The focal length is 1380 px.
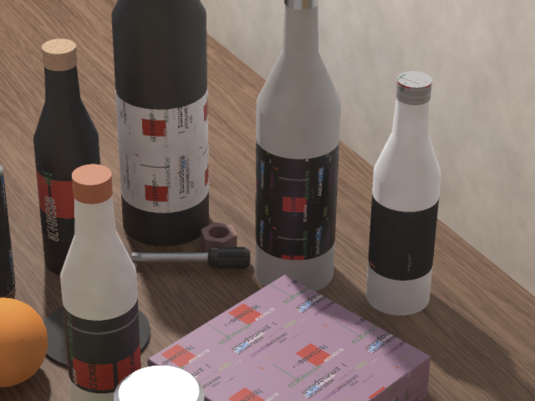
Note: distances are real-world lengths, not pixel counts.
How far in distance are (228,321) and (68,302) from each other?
0.17 metres

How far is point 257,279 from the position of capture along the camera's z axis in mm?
1323

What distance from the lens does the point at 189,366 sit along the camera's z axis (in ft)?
3.75

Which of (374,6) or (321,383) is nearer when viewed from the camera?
(321,383)

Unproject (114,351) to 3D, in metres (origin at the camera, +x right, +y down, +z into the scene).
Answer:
(-0.122, 0.120, 1.100)

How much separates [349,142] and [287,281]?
25.16 inches

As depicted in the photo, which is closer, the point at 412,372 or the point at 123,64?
the point at 412,372

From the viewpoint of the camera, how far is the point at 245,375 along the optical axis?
1133mm

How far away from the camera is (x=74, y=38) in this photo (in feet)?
5.76

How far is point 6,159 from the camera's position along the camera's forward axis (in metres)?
1.50

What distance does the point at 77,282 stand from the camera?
3.505 ft

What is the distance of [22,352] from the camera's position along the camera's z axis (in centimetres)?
115.1

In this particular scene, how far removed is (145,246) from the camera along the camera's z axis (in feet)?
4.48

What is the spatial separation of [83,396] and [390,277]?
1.006 ft

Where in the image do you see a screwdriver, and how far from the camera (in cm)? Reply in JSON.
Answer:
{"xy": [212, 257], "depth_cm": 132.5}

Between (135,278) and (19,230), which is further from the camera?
(19,230)

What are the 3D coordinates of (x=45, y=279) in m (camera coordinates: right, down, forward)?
(-0.212, 0.076, 1.319)

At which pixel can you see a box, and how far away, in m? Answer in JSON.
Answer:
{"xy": [297, 352], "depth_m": 1.158}

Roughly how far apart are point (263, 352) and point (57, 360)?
0.622 ft
